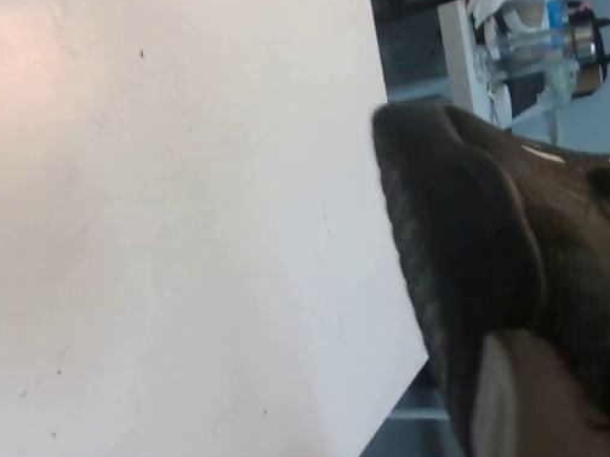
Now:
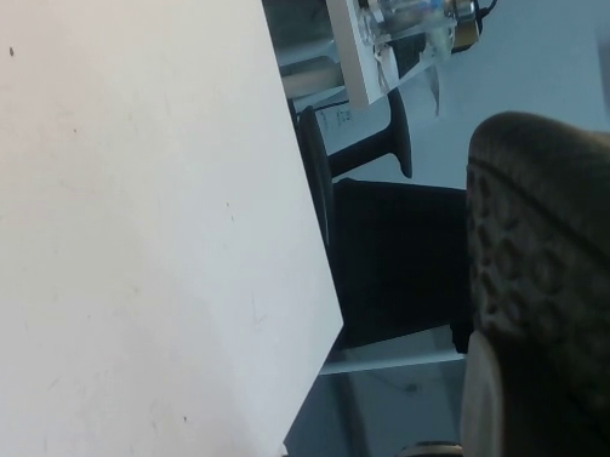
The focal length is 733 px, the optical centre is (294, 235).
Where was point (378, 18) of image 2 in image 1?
[495, 56]
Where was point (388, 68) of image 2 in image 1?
[502, 106]
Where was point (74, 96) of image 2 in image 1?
[192, 98]
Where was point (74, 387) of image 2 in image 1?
[166, 362]
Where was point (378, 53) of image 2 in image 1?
[492, 91]
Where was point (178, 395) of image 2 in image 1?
[260, 389]
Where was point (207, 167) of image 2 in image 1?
[308, 179]
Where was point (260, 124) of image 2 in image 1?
[363, 144]
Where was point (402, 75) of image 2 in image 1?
[516, 115]
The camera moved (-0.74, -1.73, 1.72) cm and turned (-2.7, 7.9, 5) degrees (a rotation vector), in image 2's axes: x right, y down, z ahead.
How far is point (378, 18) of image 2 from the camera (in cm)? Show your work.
Match in image 1: (495, 56)
Lens distortion: small
With the camera's turn undone = (495, 56) rotated by (2.7, -7.9, -5) degrees = (374, 12)
Disparity in y = 12 − 18 = -6 px, too small to triangulate
Estimated depth ≈ 138.1 cm
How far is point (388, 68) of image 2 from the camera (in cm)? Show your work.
Match in image 1: (502, 106)
Lens distortion: small
With the camera's turn undone = (502, 106) rotated by (2.7, -7.9, -5) degrees = (385, 61)
Disparity in y = 61 − 68 = -7 px, too small to triangulate
Estimated depth ≈ 147.8 cm
